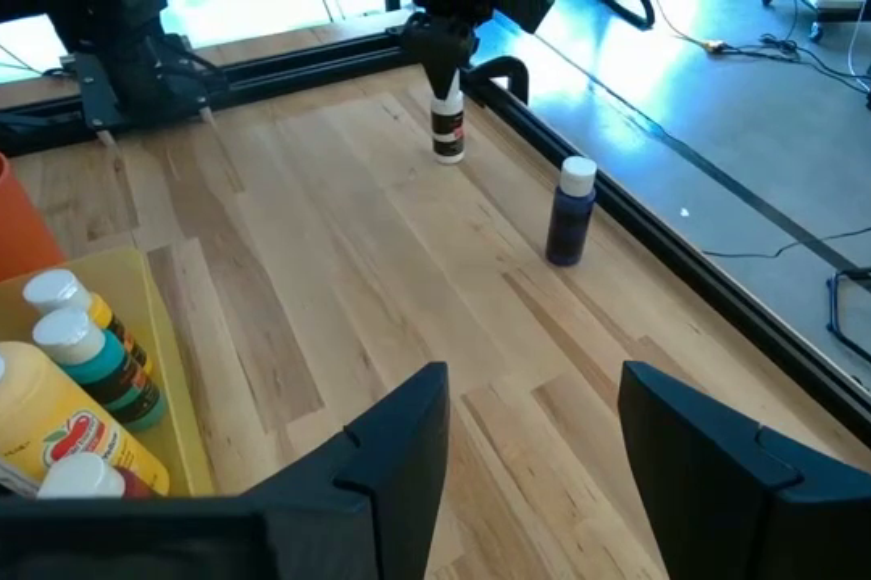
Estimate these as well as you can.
Q1. Is the dark purple bottle less than 28 in away from the gripper tips or not?
A1. Yep.

Q2. Does reaching the white cap at <68, 335> mean moving the hand left or right?
A2. Left.

